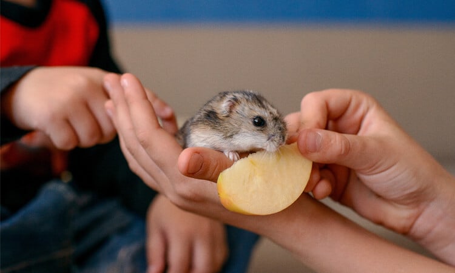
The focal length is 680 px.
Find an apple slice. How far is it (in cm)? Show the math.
Location: (264, 181)
Opposite edges: (219, 198), (312, 164)
Size in the image = sqrt((312 - 219)^2 + (198 - 164)^2) = 99 px
Physical size: about 6.2 cm
Depth = focal length * physical size / size in the image = 680 * 6.2 / 99 = 42.6 cm
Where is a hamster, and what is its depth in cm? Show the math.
Location: (235, 124)
Opposite edges: (181, 128), (284, 122)
Size in the image = sqrt((284 - 181)^2 + (128 - 122)^2) = 103 px
Physical size: about 7.1 cm
Depth = focal length * physical size / size in the image = 680 * 7.1 / 103 = 46.9 cm
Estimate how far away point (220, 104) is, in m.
0.479
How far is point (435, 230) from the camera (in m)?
0.531
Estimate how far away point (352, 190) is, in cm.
54.9
